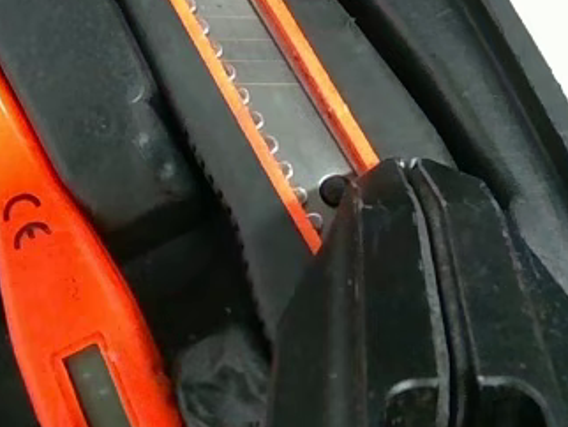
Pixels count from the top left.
(1) depth from camera for pixel [25, 43]
In cm, please. Number only.
Solution: 10.4
(2) How far does the camera sit from pixel [196, 404], in cm? Number only.
Solution: 9.5
(3) What's the straight distance from pixel [6, 180] over to pixel [473, 330], in cm? Number only.
Solution: 7.1
